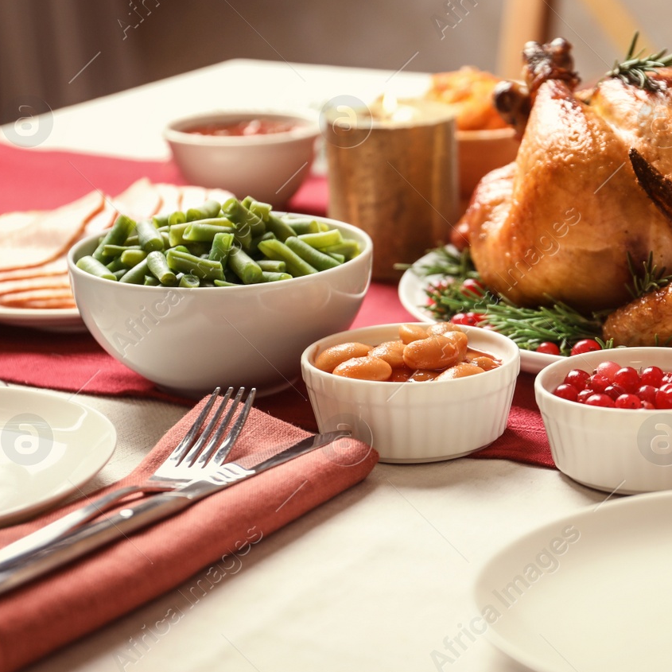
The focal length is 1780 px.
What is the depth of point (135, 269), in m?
0.968
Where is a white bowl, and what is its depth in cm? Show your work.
Position in the image: (220, 321)
Opposite edges: (91, 332), (358, 311)
Span in pixels = sqrt((358 - 91)^2 + (332 - 311)^2) = 268 px
Actual span: about 14.5 cm
Depth = focal length * actual span / span in pixels = 1780 * 14.5 / 268 = 96.3 cm
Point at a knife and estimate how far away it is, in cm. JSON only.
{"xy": [101, 530], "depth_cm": 78.4}
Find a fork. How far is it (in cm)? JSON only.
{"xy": [167, 476], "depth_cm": 84.8}
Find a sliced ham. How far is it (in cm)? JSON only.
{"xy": [44, 244], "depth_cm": 112.9}
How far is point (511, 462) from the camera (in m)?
0.913
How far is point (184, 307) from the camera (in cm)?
94.2
